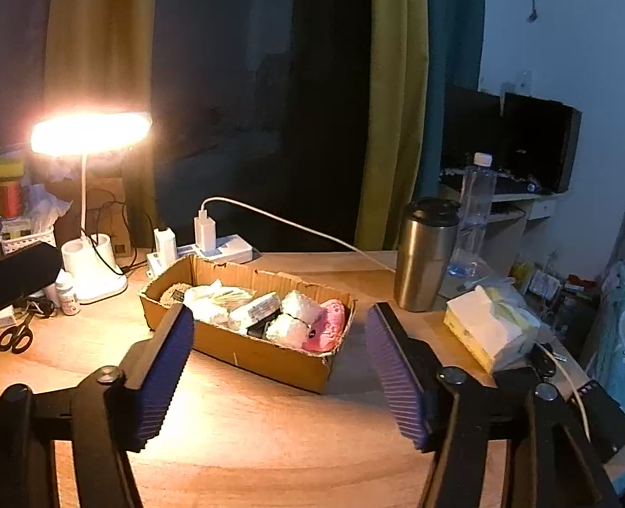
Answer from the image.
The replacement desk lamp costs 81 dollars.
how far apart the glowing white desk lamp at (89, 133) and the shallow brown cardboard box at (248, 342)
Answer in mm. Digits only. Answer: 302
Please estimate how far the yellow tissue pack at (490, 332) lies from the steel tumbler at (425, 255). Answer in mm. Digits only. Answer: 146
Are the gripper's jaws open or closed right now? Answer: They are open
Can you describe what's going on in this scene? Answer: A wooden table lit by a bright white lamp holds an open cardboard box filled with assorted small items, along with a steel tumbler, a clear bottle and a pack of tissues. Two dark gripper jaws reach in from the bottom of the view. Curtains hang behind the table, and a monitor sits on a desk in the background.
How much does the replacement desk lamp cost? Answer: It costs 81 dollars.
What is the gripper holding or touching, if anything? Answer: Nothing
If I'm looking through this camera, how far away is the point at (94, 103)? Answer in mm. Digits only. Answer: 528
